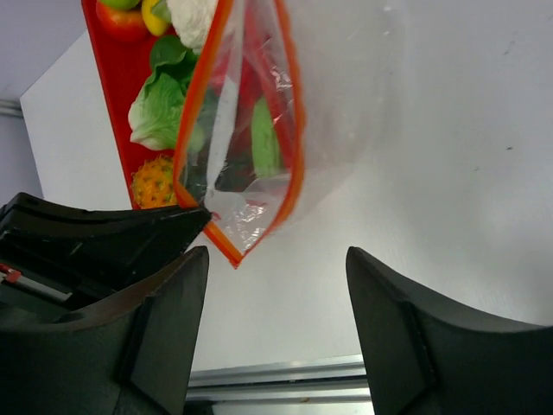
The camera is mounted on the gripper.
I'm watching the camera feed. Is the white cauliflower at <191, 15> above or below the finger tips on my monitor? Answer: above
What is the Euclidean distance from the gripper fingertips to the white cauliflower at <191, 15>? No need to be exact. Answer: 41 cm
